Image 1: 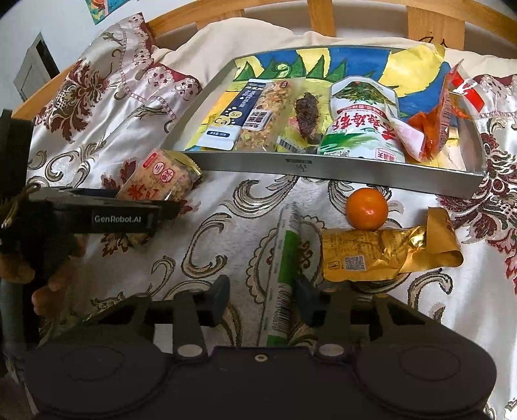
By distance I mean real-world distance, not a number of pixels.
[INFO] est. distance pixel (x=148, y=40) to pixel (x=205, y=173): 45.1 cm
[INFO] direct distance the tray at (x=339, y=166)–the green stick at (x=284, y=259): 9.6 cm
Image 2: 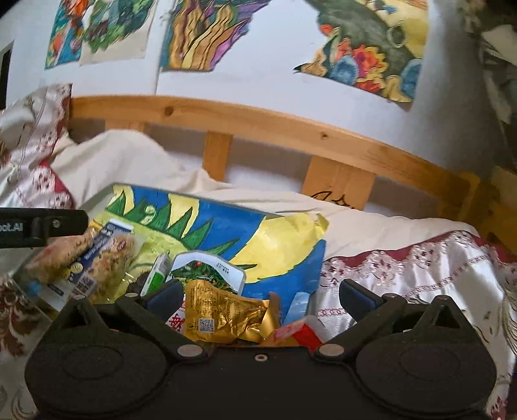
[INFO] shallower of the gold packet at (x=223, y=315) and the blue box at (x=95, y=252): the gold packet
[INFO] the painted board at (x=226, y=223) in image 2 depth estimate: 34.1 cm
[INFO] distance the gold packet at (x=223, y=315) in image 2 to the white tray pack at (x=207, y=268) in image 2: 6.5 cm
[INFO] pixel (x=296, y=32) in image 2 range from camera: 34.7 cm
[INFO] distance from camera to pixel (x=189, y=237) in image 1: 22.2 cm
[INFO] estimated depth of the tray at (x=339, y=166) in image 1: 19.7 cm
